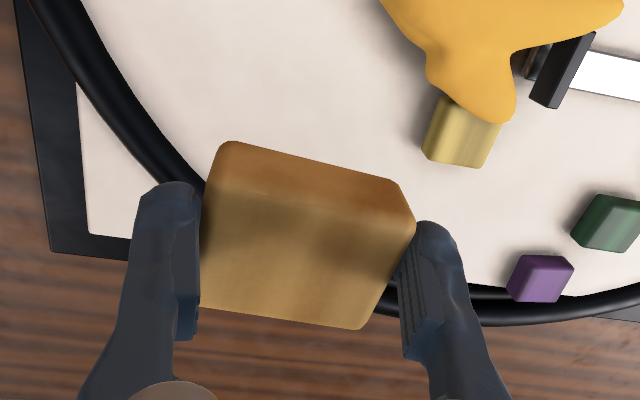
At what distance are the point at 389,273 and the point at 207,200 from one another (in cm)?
5.9

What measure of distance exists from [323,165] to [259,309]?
50 mm

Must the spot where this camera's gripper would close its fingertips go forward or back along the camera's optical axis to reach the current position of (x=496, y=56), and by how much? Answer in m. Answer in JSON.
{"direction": "forward", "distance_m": 0.162}

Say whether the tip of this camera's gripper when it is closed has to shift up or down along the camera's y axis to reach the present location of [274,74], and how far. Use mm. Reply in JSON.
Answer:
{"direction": "up", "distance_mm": 115}

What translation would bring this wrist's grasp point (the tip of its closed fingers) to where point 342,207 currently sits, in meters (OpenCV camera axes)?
(0.011, -0.008, -0.014)

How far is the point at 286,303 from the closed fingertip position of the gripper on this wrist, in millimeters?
23

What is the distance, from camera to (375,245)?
4.49 inches

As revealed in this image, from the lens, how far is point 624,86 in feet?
1.134

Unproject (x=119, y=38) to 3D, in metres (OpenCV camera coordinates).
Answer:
(-0.156, -0.126, 0.304)

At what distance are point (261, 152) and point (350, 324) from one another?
0.064 m

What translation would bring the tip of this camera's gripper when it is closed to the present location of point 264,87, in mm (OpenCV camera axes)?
(-42, -106, 210)

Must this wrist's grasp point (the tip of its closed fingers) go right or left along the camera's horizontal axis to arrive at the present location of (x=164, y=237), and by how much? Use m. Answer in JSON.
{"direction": "left", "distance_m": 0.032}

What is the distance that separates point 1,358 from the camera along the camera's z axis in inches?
20.70

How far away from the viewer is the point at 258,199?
103mm

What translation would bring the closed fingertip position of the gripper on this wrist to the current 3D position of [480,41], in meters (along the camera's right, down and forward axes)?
(0.117, -0.120, 0.149)

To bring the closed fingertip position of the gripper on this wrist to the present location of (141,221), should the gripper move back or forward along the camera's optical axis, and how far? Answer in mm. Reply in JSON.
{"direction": "back", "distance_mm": 27}

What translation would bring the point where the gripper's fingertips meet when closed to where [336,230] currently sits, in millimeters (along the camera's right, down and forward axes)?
(10, -2, -12)

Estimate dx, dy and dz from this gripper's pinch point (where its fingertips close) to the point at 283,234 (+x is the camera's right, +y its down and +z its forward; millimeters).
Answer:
(-5, 0, -13)

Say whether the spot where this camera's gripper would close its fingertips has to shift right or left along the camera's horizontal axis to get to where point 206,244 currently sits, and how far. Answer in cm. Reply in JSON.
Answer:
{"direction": "left", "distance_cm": 2.7}

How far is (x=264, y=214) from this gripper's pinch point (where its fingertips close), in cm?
2.1
